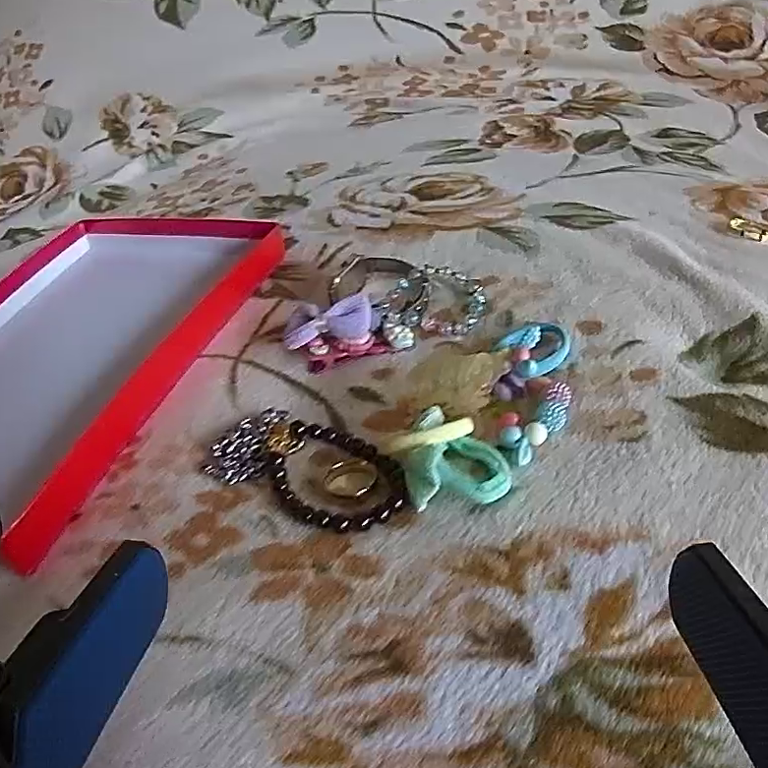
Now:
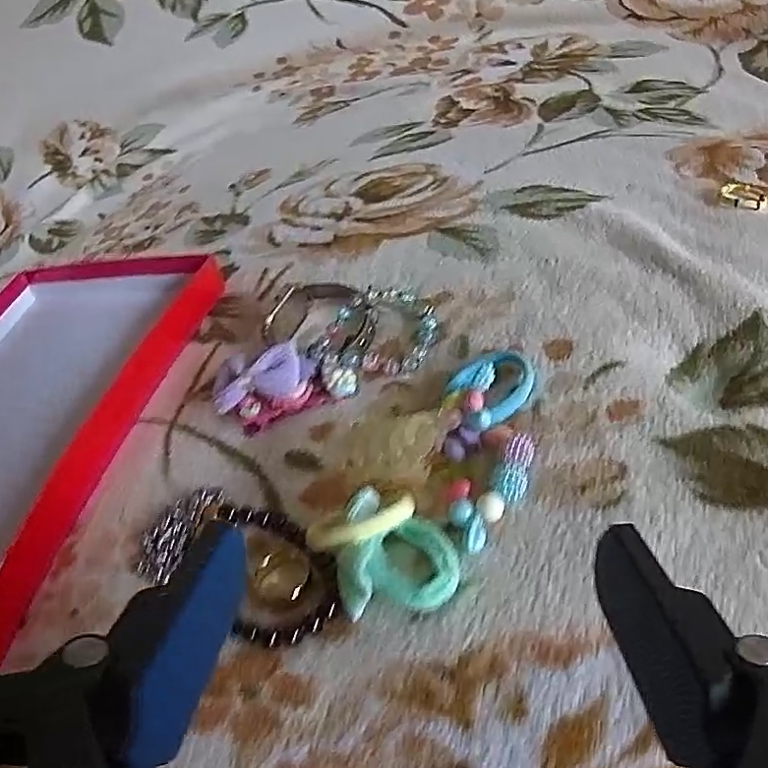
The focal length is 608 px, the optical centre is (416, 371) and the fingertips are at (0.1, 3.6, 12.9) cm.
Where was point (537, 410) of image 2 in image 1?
[573, 369]
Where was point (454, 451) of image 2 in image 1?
[504, 394]
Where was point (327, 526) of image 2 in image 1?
[396, 436]
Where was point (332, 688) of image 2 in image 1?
[400, 564]
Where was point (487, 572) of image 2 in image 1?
[533, 481]
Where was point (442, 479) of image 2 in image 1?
[491, 414]
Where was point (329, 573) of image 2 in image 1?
[395, 476]
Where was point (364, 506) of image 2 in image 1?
[432, 420]
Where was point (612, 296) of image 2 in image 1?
[634, 293]
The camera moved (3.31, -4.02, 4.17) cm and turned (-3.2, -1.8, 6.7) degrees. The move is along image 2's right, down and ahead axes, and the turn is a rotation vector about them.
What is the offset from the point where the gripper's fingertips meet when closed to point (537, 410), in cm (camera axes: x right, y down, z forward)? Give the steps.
Match in image 1: (573, 369)
Lens distortion: small
Without the rotation = (573, 369) rotated by (3.2, 1.8, -6.7) degrees = (591, 315)
Shift in y = 315 - 410 = -95 px
Pixels from centre = 315 - 371 = -56 px
Depth = (focal length * move down - pixels from centre * move ahead) / shift = (608 * (-4.02) - (-56) * 4.17) / (-95) = (-2444.16 - (-233.52)) / (-95) = -2210.64 / (-95) = 23.3 cm
Right of the camera = (x - centre x) * depth / focal length = (537 - 416) * 23.3 / 608 = 4.6 cm
Down from the camera = (y - centre y) * depth / focal length = (410 - 371) * 23.3 / 608 = 1.5 cm
From the fingertips = (right, down, depth) - fingertips = (4.6, 1.5, 23.3) - (0.1, 3.6, 12.9) = (4.5, -2.1, 10.4) cm
Between the fingers? no
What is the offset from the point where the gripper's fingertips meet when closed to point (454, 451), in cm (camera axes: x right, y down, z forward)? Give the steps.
Match in image 1: (504, 394)
Lens distortion: small
Without the rotation = (504, 394) rotated by (3.2, 1.8, -6.7) degrees = (524, 349)
Shift in y = 349 - 451 = -102 px
Pixels from centre = 349 - 371 = -22 px
Depth = (focal length * move down - pixels from centre * move ahead) / shift = (608 * (-4.02) - (-22) * 4.17) / (-102) = (-2444.16 - (-91.74)) / (-102) = -2352.42 / (-102) = 23.1 cm
Right of the camera = (x - centre x) * depth / focal length = (454 - 416) * 23.1 / 608 = 1.4 cm
Down from the camera = (y - centre y) * depth / focal length = (451 - 371) * 23.1 / 608 = 3.0 cm
From the fingertips = (right, down, depth) - fingertips = (1.4, 3.0, 23.1) - (0.1, 3.6, 12.9) = (1.3, -0.6, 10.2) cm
Between the fingers? no
